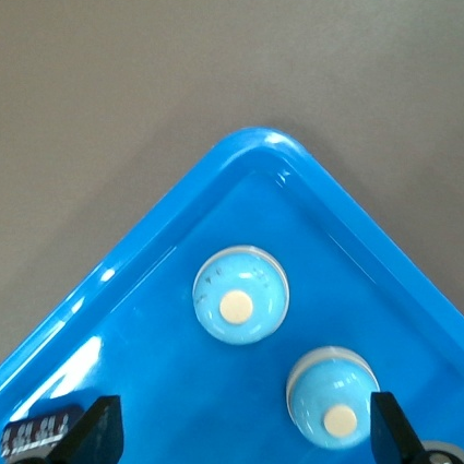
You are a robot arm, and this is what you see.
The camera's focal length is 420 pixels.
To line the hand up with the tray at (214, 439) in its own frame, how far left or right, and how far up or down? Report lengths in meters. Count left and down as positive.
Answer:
[0.03, 0.10]
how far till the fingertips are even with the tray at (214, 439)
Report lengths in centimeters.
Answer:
13
